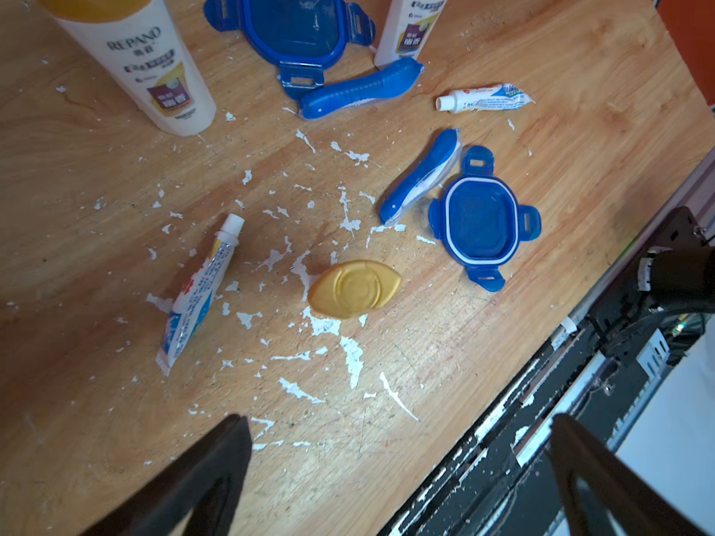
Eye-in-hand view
To reach the small tube at (192, 305), the hand has to go left.
Aiming the tool tip at the yellow-capped bottle at (126, 30) without moving forward requires 12.0 centimetres to the left and 11.2 centimetres up.
Along the gripper's pointing direction, the small tube at (192, 305) lies ahead of the fingertips by 10.0 centimetres.
Only counting the approach direction, the yellow-capped bottle at (126, 30) is forward of the fingertip plane by 9.8 centimetres.
